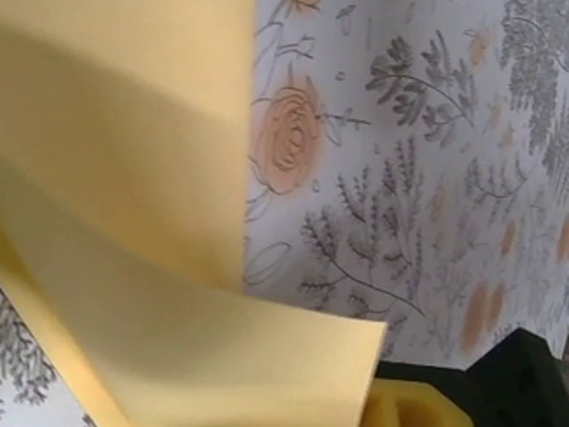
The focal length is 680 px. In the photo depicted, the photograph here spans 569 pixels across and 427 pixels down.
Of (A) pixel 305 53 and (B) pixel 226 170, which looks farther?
(A) pixel 305 53

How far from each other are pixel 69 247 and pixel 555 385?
4.88 inches

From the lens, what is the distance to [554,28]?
0.384 m

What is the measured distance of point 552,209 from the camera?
478mm

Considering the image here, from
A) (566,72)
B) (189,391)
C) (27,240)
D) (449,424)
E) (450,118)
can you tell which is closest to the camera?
(27,240)

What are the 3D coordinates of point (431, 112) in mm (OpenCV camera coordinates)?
(51, -35, 251)

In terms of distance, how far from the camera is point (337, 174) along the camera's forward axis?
19.6 cm

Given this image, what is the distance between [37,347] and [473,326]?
28.6 cm

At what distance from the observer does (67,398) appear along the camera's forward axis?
0.119 m

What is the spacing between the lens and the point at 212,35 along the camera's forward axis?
0.125 metres

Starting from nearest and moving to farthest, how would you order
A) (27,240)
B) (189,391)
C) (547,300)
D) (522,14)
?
(27,240) → (189,391) → (522,14) → (547,300)

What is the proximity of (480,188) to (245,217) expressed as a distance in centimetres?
18.9

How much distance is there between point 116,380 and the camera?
12.2 centimetres

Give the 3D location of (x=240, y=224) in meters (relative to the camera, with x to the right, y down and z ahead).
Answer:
(-0.010, 0.003, 0.151)

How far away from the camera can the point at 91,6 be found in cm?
10.4

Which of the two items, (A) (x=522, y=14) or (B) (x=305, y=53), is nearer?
(B) (x=305, y=53)

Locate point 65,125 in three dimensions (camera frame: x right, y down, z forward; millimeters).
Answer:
(-35, -14, 106)

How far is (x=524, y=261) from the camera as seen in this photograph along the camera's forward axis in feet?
1.425

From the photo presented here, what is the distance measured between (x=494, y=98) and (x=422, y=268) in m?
0.090

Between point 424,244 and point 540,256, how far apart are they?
234 mm

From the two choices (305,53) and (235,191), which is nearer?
(235,191)

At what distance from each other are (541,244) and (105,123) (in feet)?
1.352

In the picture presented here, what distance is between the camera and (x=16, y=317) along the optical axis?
10.6 centimetres
